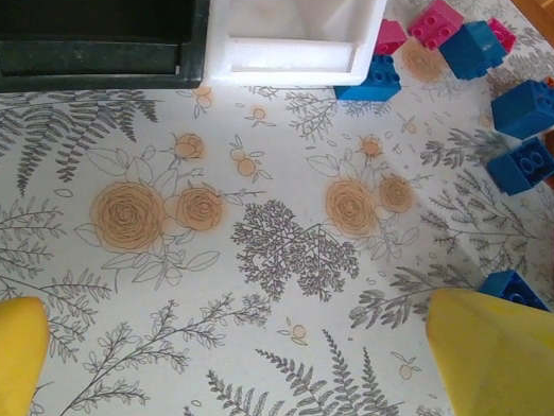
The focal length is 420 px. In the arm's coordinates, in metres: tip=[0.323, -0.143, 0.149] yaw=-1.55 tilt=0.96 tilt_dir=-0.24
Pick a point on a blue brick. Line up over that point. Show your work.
Blue brick: pixel (530, 108)
Spot straight below the gripper: (145, 345)
Gap right in the image ≈ 0.294 m
Gap up in the image ≈ 0.177 m
Image right, in the arm's axes = (cos(yaw), sin(yaw)) = (cos(-1.55), sin(-1.55)) = (0.021, -1.000)
Image up, in the arm's axes = (-sin(yaw), cos(yaw)) = (1.000, 0.021)
Move = gap right * image right + gap up * image up = 0.294 * (0.021, -1.000) + 0.177 * (1.000, 0.021) = (0.183, -0.290) m
Target = tip + move = (0.323, -0.143) + (0.183, -0.290) = (0.506, -0.433) m
Distance to move = sqrt(0.183^2 + (-0.290)^2) = 0.343 m
Lined up before the move (within 0.02 m)? 0.343 >= 0.02, so no
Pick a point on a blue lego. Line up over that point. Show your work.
Blue lego: pixel (473, 50)
Spot straight below the gripper: (145, 345)
Gap right in the image ≈ 0.259 m
Gap up in the image ≈ 0.234 m
Image right, in the arm's axes = (cos(yaw), sin(yaw)) = (cos(-1.55), sin(-1.55)) = (0.021, -1.000)
Image up, in the arm's axes = (-sin(yaw), cos(yaw)) = (1.000, 0.021)
Move = gap right * image right + gap up * image up = 0.259 * (0.021, -1.000) + 0.234 * (1.000, 0.021) = (0.239, -0.254) m
Target = tip + move = (0.323, -0.143) + (0.239, -0.254) = (0.562, -0.397) m
Distance to move = sqrt(0.239^2 + (-0.254)^2) = 0.349 m
Lined up before the move (within 0.02 m)? 0.349 >= 0.02, so no
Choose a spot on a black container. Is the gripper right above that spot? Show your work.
Black container: pixel (47, 23)
Spot straight below the gripper: (145, 345)
Gap right in the image ≈ -0.077 m
Gap up in the image ≈ 0.181 m
Image right, in the arm's axes = (cos(yaw), sin(yaw)) = (cos(-1.55), sin(-1.55)) = (0.021, -1.000)
Image up, in the arm's axes = (-sin(yaw), cos(yaw)) = (1.000, 0.021)
Move = gap right * image right + gap up * image up = -0.077 * (0.021, -1.000) + 0.181 * (1.000, 0.021) = (0.179, 0.081) m
Target = tip + move = (0.323, -0.143) + (0.179, 0.081) = (0.502, -0.062) m
Distance to move = sqrt(0.179^2 + 0.081^2) = 0.196 m
Lined up (within 0.02 m)? 0.196 >= 0.02, so no
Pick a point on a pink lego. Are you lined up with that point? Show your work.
Pink lego: pixel (440, 21)
Spot straight below the gripper: (145, 345)
Gap right in the image ≈ 0.227 m
Gap up in the image ≈ 0.254 m
Image right, in the arm's axes = (cos(yaw), sin(yaw)) = (cos(-1.55), sin(-1.55)) = (0.021, -1.000)
Image up, in the arm's axes = (-sin(yaw), cos(yaw)) = (1.000, 0.021)
Move = gap right * image right + gap up * image up = 0.227 * (0.021, -1.000) + 0.254 * (1.000, 0.021) = (0.259, -0.222) m
Target = tip + move = (0.323, -0.143) + (0.259, -0.222) = (0.582, -0.365) m
Distance to move = sqrt(0.259^2 + (-0.222)^2) = 0.341 m
Lined up (within 0.02 m)? 0.341 >= 0.02, so no
